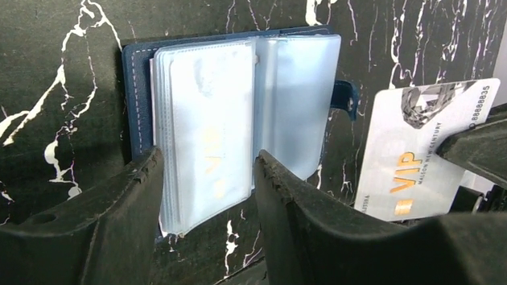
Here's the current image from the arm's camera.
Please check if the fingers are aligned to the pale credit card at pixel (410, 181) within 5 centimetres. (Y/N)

N

